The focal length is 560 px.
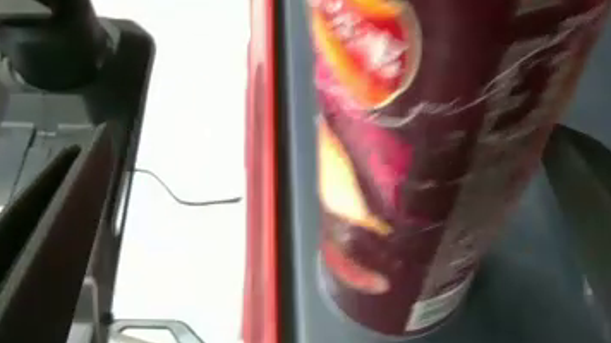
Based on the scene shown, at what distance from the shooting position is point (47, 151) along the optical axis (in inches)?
17.95

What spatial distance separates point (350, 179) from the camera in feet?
0.49

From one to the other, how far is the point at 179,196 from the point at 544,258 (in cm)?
121.5

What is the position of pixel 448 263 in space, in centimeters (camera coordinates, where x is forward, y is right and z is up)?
(17.3, 4.3, -2.8)

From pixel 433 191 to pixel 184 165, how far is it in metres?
1.35

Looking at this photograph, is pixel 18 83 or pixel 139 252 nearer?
pixel 18 83

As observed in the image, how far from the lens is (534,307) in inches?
9.80

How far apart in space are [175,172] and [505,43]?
139.0 centimetres

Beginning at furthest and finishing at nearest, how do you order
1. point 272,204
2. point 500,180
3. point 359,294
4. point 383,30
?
point 272,204, point 359,294, point 500,180, point 383,30

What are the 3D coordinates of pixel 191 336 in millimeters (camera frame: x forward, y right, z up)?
(986, -203, -294)

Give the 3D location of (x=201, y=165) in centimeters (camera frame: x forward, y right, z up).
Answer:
(144.0, -27.0, 1.5)

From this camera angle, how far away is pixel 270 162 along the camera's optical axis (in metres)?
0.31

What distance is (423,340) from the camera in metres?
0.24

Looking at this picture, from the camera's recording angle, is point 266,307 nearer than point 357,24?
No

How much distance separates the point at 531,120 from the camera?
0.12 m

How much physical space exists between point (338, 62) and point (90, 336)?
1.180 feet

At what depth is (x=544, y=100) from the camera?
115mm

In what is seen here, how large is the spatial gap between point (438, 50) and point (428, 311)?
0.14 meters

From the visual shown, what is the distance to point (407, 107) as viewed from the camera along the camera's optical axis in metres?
0.12

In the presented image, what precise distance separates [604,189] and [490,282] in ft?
0.54

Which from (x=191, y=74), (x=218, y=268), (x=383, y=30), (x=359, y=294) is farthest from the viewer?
(x=191, y=74)

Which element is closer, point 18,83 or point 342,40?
point 342,40

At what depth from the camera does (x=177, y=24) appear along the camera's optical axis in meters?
1.75
